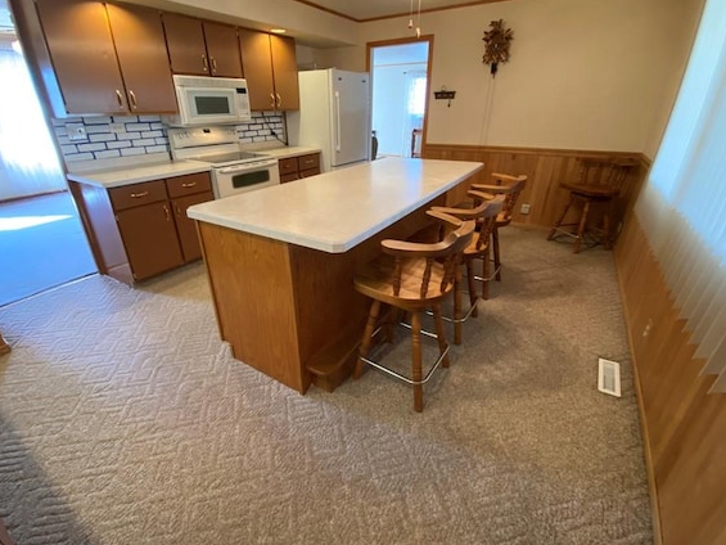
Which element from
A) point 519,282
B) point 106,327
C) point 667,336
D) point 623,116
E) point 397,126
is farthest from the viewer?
point 397,126

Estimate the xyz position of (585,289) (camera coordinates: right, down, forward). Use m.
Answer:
(1.75, 0.13, 2.78)

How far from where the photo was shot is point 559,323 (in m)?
2.35

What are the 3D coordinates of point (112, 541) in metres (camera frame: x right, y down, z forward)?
(-0.86, 0.92, 1.17)

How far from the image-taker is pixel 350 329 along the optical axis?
6.41 ft

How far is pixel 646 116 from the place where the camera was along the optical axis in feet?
11.3

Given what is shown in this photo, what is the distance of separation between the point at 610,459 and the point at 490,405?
0.49m

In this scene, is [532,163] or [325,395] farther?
[532,163]

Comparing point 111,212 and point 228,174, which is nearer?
point 111,212

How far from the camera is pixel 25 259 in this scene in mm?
3303

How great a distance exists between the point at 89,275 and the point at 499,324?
3.49 meters

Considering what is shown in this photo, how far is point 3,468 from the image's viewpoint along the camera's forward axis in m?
1.40

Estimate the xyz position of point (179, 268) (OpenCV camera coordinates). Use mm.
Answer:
(-1751, -47, 3187)

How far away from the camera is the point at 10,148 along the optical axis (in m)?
5.09

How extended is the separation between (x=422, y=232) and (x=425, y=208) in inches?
21.7

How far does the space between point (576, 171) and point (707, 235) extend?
2.77 metres

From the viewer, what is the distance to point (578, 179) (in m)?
3.80

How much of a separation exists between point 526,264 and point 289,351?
8.08ft

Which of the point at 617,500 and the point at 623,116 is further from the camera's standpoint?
the point at 623,116

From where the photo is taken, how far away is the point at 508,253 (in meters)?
3.46

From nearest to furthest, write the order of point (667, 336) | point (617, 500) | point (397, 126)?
1. point (617, 500)
2. point (667, 336)
3. point (397, 126)

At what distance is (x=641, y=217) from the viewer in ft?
9.07

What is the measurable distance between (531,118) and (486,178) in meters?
0.84
